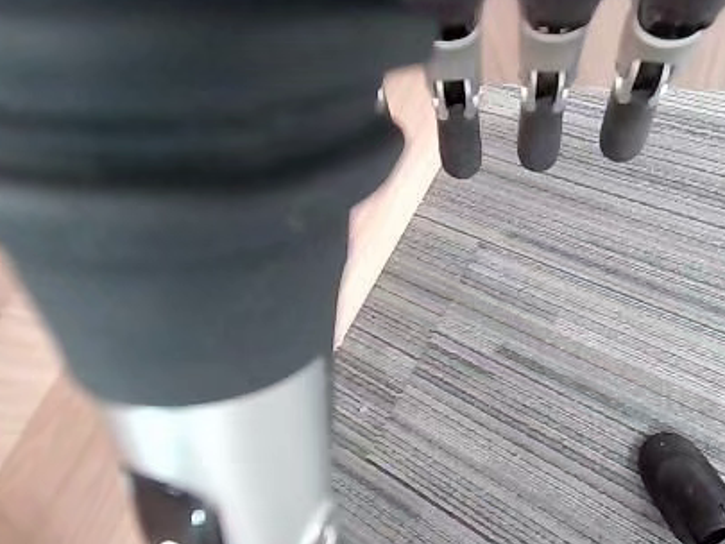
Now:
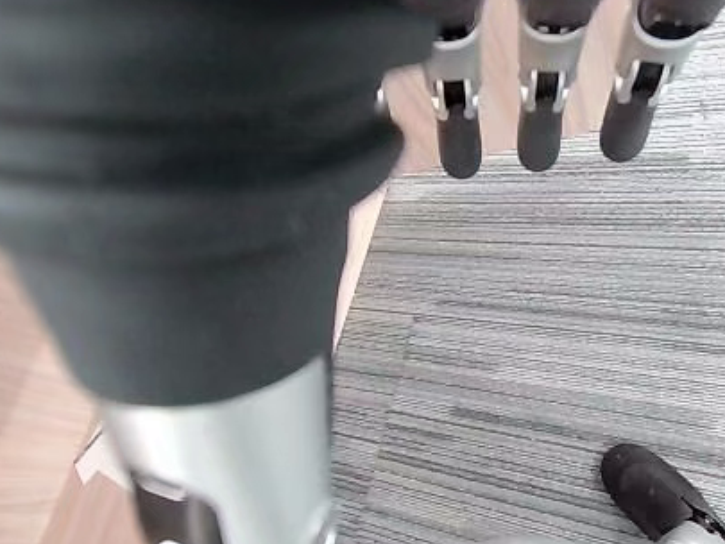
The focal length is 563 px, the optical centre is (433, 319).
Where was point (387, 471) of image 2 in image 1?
[419, 389]
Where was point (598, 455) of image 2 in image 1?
[640, 436]
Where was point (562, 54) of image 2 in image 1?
on the gripper
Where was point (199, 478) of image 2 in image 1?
on the gripper
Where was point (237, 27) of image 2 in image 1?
on the gripper
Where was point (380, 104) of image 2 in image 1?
on the gripper
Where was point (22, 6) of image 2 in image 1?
on the gripper
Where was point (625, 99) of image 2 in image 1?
on the gripper
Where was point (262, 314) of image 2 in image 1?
on the gripper
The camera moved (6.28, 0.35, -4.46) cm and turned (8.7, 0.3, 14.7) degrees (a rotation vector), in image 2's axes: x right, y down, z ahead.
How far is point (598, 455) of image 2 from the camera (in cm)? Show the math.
In image 1: (640, 436)
Lens distortion: small
With the camera's turn undone = (640, 436) rotated by (-8.7, -0.3, -14.7) degrees = (679, 468)
Shift in x = 679 - 598 = 81 px
Pixels from centre = 679 - 433 = 246 px
Depth = (focal length * move right - pixels from centre * move ahead) / shift = (563 * 6.28 - 246 * (-4.46)) / 81 = (3535.64 - (-1097.16)) / 81 = 4632.8 / 81 = 57.2 cm
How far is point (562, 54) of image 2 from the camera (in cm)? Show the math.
In image 1: it moves with the camera, so can't triangulate
Depth ~ 15.3 cm
